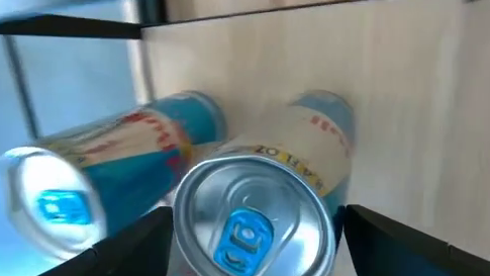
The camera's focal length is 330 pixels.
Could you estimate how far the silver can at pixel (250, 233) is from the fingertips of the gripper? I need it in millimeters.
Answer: 9 mm
